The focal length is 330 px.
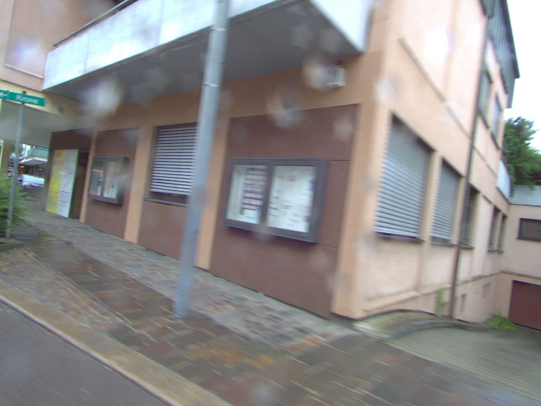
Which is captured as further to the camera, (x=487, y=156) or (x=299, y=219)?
(x=487, y=156)

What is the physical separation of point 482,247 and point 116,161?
41.1 feet

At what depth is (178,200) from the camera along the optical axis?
25.4 feet

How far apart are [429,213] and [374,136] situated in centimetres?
288

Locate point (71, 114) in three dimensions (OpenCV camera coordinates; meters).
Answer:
(-5.87, -2.50, 10.04)

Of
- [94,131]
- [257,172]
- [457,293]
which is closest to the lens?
[257,172]

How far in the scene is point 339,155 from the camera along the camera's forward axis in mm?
4849

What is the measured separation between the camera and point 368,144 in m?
4.57

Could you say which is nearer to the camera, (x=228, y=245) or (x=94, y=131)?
(x=228, y=245)

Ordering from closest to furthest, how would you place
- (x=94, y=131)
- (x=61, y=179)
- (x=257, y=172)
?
(x=257, y=172) < (x=94, y=131) < (x=61, y=179)

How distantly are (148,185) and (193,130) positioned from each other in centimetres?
193

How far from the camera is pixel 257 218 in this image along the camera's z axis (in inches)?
230

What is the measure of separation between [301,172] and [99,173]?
25.0 feet

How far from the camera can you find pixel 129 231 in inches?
338

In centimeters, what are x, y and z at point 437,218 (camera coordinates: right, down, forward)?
(381, 34, 749)

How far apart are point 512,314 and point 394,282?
16.0 metres

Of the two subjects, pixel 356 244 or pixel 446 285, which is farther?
pixel 446 285

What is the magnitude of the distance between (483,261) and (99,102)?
1420cm

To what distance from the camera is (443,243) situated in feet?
25.5

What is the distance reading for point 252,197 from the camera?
5.97 meters

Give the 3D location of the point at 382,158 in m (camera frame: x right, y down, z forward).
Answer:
(1.57, -0.59, 4.64)

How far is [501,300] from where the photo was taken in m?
17.0

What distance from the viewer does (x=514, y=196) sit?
53.1ft
